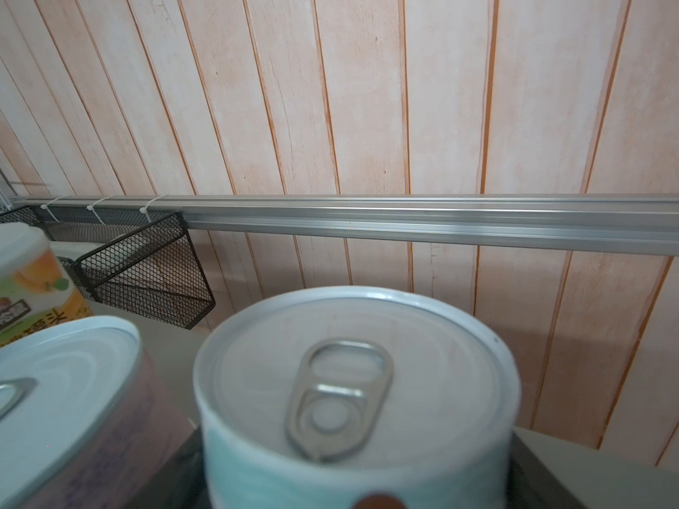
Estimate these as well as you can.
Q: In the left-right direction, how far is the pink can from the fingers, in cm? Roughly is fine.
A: left: 8
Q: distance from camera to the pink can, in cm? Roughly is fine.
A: 8
